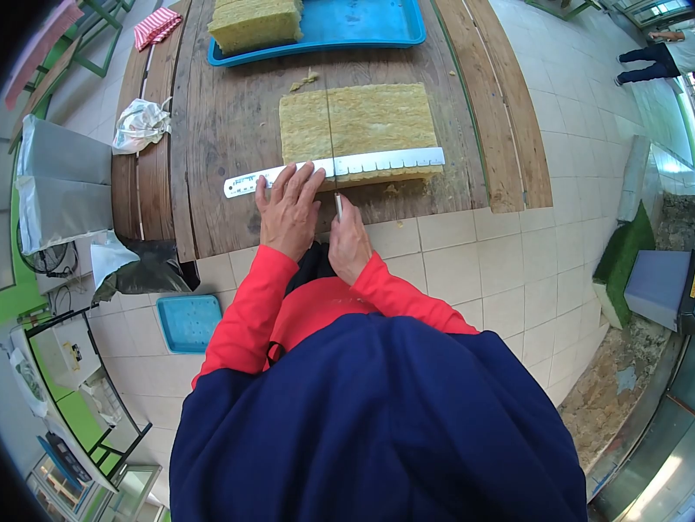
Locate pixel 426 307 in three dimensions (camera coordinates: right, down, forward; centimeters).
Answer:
(10.7, 6.3, 34.9)

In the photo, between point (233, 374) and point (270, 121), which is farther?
point (270, 121)

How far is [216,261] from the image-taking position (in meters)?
1.206

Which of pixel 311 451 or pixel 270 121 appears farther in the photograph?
pixel 270 121

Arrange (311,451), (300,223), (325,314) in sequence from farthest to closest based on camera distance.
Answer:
(325,314)
(300,223)
(311,451)

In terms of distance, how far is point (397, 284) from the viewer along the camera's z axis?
0.360 m

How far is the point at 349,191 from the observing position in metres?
0.432

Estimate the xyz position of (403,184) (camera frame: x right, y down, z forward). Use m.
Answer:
(0.093, -0.130, 0.434)

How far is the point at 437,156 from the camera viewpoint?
0.360m

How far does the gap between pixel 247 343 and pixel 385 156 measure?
0.313 metres

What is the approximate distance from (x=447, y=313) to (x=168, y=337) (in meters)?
1.430

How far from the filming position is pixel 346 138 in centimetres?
35.2

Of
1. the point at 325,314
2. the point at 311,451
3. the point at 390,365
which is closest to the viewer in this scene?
the point at 311,451

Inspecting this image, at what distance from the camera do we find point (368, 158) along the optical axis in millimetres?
357

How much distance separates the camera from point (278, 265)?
0.333 metres

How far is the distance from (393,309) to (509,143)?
0.759 metres

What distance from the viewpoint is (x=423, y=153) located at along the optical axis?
14.11 inches

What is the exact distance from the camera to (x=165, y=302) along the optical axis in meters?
1.137

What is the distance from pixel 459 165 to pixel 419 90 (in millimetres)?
161

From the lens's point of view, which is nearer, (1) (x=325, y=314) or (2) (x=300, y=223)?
(2) (x=300, y=223)

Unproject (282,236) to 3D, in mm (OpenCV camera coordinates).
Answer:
(-84, -31, 335)

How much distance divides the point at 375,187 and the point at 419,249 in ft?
2.716

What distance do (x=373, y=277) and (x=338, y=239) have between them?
7.2cm
